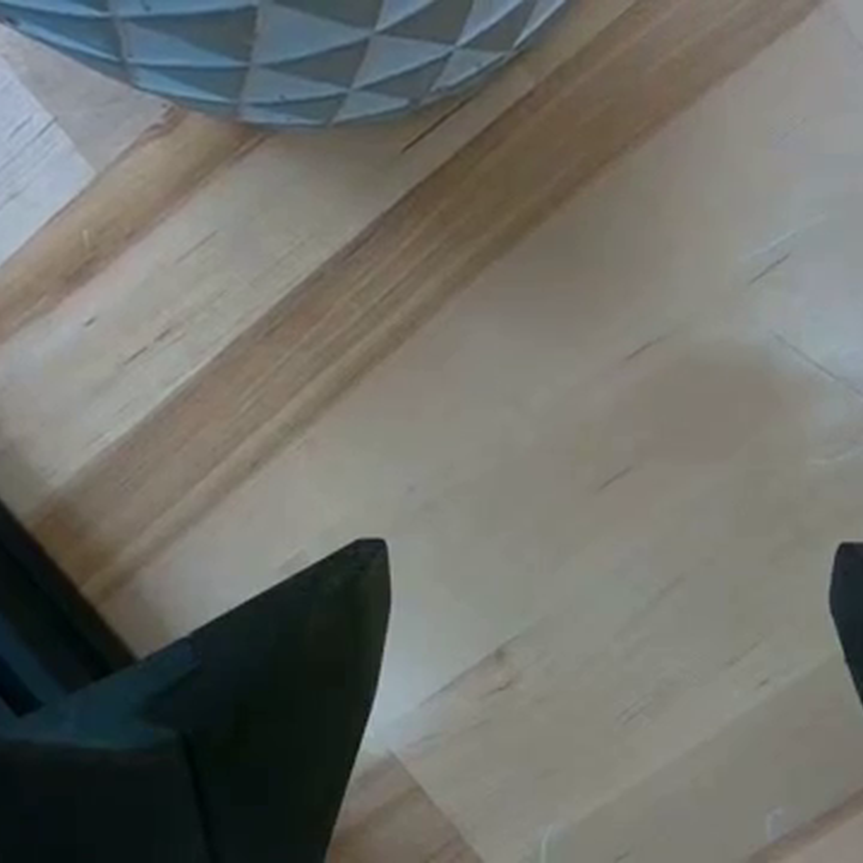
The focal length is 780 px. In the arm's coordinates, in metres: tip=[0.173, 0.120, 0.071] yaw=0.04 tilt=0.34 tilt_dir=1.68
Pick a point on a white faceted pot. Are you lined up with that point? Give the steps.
White faceted pot: pixel (300, 61)
Going straight down, the gripper lands at: (597, 521)
Gap right in the image ≈ -0.044 m
Gap up in the image ≈ 0.073 m
Image right, in the arm's axes = (cos(yaw), sin(yaw)) = (cos(0.04), sin(0.04)) = (0.999, 0.040)
Image up, in the arm's axes = (-sin(yaw), cos(yaw)) = (-0.040, 0.999)
Move = gap right × image right + gap up × image up = -0.044 × (0.999, 0.040) + 0.073 × (-0.040, 0.999) = (-0.047, 0.071) m
Target = tip + move = (0.173, 0.120) + (-0.047, 0.071) = (0.126, 0.191) m
Length of the move = √((-0.047)² + 0.071²) = 0.085 m
Lined up (within 0.02 m)? 0.085 ≥ 0.02, so no
